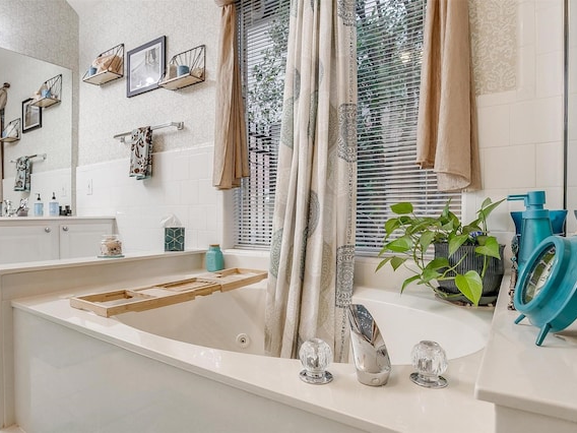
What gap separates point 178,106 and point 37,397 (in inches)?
70.0

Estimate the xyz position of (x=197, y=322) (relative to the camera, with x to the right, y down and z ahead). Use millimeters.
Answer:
(-425, 496, 1668)

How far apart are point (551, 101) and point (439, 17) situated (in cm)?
53

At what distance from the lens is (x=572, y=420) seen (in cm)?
38

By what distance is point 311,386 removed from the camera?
669 millimetres

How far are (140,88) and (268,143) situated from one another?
1.18 metres

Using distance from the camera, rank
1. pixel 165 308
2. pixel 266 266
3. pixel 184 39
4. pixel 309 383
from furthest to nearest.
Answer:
1. pixel 184 39
2. pixel 266 266
3. pixel 165 308
4. pixel 309 383

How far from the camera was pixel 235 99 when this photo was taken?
205 centimetres

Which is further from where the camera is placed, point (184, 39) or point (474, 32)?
point (184, 39)

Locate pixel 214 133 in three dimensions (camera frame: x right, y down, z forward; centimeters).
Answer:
(-43, -49, 210)

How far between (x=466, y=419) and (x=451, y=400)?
52mm

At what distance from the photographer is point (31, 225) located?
94.0 inches

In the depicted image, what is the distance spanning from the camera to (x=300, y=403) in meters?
0.62

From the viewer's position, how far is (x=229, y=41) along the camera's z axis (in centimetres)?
206

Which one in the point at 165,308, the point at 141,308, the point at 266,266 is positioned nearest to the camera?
the point at 141,308

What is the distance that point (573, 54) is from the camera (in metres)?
1.04

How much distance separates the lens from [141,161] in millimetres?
2438

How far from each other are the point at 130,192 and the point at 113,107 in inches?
28.9

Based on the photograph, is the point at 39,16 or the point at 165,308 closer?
the point at 165,308

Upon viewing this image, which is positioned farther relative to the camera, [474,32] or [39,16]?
[39,16]

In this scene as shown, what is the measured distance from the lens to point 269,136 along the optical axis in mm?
2105

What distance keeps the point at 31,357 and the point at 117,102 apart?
82.0 inches

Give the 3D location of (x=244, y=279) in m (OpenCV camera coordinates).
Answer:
(-0.22, 0.31, 1.76)
